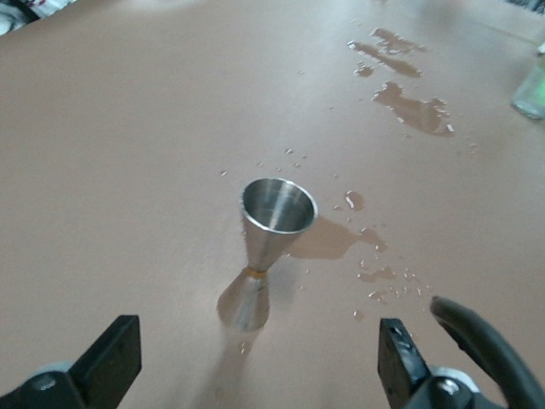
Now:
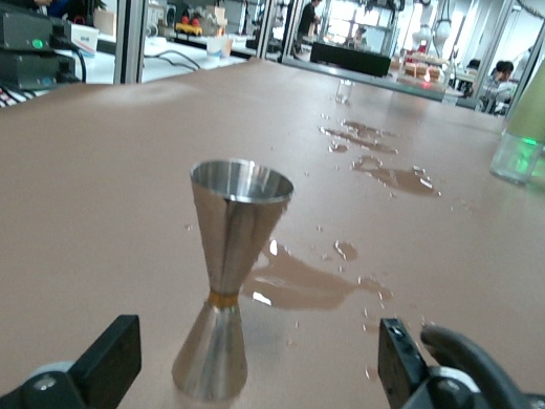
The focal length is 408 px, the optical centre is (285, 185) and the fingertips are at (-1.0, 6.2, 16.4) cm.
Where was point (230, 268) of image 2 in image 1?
[264, 261]
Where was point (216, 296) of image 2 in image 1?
[252, 271]
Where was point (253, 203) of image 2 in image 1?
[286, 235]
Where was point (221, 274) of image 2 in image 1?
[257, 263]
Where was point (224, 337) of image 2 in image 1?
[256, 296]
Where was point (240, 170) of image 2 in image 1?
[277, 195]
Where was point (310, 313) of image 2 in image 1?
[319, 261]
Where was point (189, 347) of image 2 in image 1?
[229, 295]
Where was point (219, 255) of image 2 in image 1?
[257, 255]
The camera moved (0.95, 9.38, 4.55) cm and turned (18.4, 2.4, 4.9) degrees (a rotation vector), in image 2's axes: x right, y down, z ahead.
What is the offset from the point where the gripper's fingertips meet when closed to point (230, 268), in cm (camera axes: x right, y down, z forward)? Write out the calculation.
Match in image 1: (264, 261)
Lens distortion: small
Corrected for the turn = (264, 261) rotated by (-18.4, -2.4, -4.9) degrees = (257, 414)
Parallax in y = 414 − 268 = 146 px
Pixels from centre = 414 − 185 = 229 px
Depth = (focal length × move down − pixels from centre × move ahead) / parallax = (408 × 9.38 − 229 × 4.55) / 146 = (3827.04 − 1041.95) / 146 = 2785.09 / 146 = 19.1 cm
Right of the camera = (x − centre x) × depth / focal length = (230 − 285) × 19.1 / 408 = -2.6 cm
Down from the camera = (y − centre y) × depth / focal length = (268 − 185) × 19.1 / 408 = 3.9 cm
From the fingertips = (right, down, depth) − fingertips = (-2.6, 3.9, 19.1) − (-1.0, 6.2, 16.4) = (-1.6, -2.3, 2.7) cm
If I closed now, would that point be between the fingertips? no
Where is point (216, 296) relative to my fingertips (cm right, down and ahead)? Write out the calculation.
Match in image 1: (252, 271)
Lens distortion: small
Corrected for the turn = (252, 271) rotated by (-18.4, -2.4, -4.9) degrees = (244, 428)
Parallax in y = 428 − 296 = 132 px
Pixels from centre = 428 − 185 = 243 px
Depth = (focal length × move down − pixels from centre × move ahead) / parallax = (408 × 9.38 − 243 × 4.55) / 132 = (3827.04 − 1105.65) / 132 = 2721.39 / 132 = 20.6 cm
Right of the camera = (x − centre x) × depth / focal length = (216 − 285) × 20.6 / 408 = -3.5 cm
Down from the camera = (y − centre y) × depth / focal length = (296 − 185) × 20.6 / 408 = 5.6 cm
From the fingertips = (right, down, depth) − fingertips = (-3.5, 5.6, 20.6) − (-1.0, 6.2, 16.4) = (-2.5, -0.6, 4.2) cm
If I closed now, would that point be between the fingertips? no
